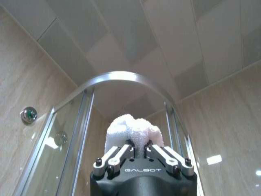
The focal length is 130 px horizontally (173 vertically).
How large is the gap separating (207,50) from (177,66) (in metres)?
0.256

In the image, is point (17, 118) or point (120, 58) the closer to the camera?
point (17, 118)

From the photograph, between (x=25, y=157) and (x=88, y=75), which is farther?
(x=88, y=75)

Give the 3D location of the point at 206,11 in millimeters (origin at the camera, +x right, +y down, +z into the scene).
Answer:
(549, -487, 965)

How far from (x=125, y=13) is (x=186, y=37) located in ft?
1.682

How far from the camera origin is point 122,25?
106.9cm

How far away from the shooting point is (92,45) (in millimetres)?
1180

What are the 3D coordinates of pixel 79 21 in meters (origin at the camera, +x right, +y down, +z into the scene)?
(-0.427, -0.486, 1.074)

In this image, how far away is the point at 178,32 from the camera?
1.058 metres

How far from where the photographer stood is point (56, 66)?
1.336 metres

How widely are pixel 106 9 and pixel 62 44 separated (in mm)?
491

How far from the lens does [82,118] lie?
77.0 cm

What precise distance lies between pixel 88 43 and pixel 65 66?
0.339 meters

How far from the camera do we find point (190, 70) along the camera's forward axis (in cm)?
123.0

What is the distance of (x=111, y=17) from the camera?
1.039 meters

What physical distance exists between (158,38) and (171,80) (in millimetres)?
357

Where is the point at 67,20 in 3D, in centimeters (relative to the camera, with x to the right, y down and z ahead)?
(-53.0, -49.4, 107.9)

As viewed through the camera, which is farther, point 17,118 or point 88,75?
point 88,75

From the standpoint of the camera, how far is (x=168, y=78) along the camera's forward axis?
4.249 ft

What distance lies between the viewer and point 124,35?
1.109 meters

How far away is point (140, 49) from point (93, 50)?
418 millimetres
